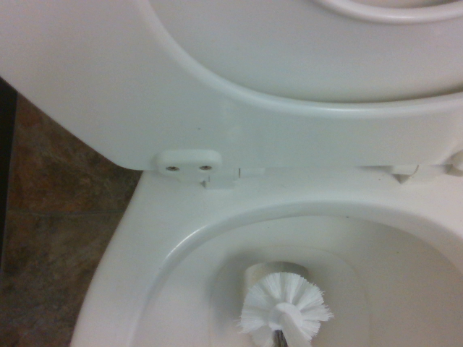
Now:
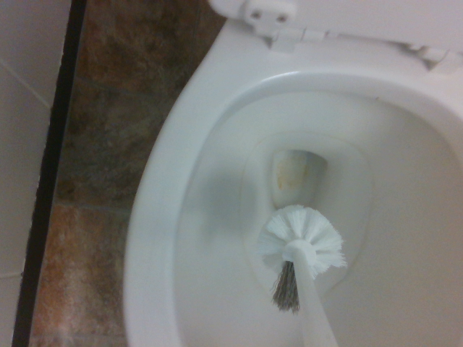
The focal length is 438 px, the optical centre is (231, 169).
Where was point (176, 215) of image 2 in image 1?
out of view
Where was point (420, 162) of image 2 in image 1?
[412, 274]
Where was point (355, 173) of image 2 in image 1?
[339, 284]
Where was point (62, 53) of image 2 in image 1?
out of view
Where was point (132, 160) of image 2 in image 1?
[85, 293]
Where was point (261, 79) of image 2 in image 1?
[199, 229]
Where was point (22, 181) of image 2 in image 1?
out of view
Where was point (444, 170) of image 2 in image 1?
[442, 287]
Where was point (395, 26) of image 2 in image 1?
[349, 152]
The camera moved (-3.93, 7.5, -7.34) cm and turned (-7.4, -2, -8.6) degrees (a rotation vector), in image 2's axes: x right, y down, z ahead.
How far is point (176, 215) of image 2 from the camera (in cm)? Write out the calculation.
Match in image 1: out of view, so can't triangulate
Depth ~ 36.3 cm
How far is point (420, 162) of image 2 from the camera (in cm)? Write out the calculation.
Match in image 1: (412, 274)
Lens distortion: small
Without the rotation = (412, 274) rotated by (7.4, 2, 8.6) degrees = (412, 243)
Disparity in y = 243 - 162 = 81 px
Pixels from centre = 243 - 169 = 74 px
Depth = (focal length * move down - pixels from centre * move ahead) / disparity = (438 * 7.5 - 74 * (-7.34)) / 81 = (3285 - (-543.16)) / 81 = 3828.16 / 81 = 47.3 cm
